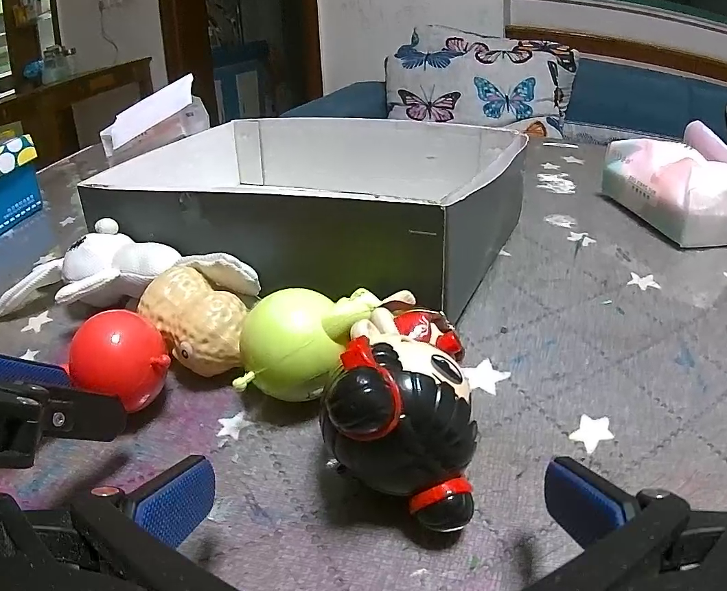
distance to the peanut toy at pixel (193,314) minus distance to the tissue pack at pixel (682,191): -10 cm.
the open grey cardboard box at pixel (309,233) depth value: 25 cm.
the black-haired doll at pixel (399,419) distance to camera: 14 cm.
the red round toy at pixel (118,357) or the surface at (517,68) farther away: The surface at (517,68).
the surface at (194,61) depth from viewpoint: 241 cm.
